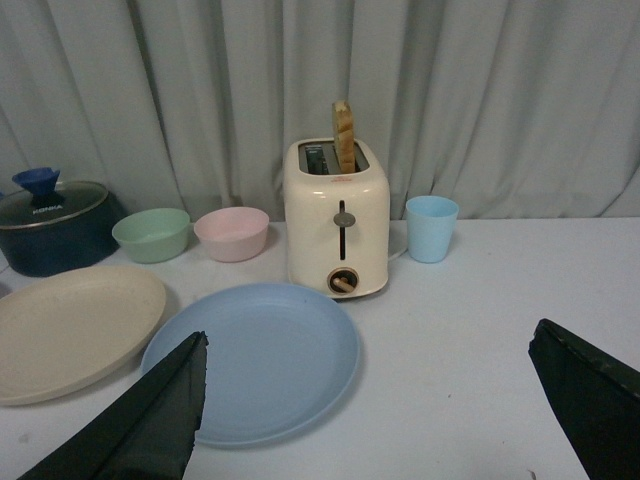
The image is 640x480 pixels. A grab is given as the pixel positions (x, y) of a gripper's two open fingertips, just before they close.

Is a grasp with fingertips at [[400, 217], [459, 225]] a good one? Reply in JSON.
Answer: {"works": true}

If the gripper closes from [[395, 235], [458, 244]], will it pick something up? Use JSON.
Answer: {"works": false, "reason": "slips"}

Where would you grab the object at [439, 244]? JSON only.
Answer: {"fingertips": [[398, 218], [461, 226]]}

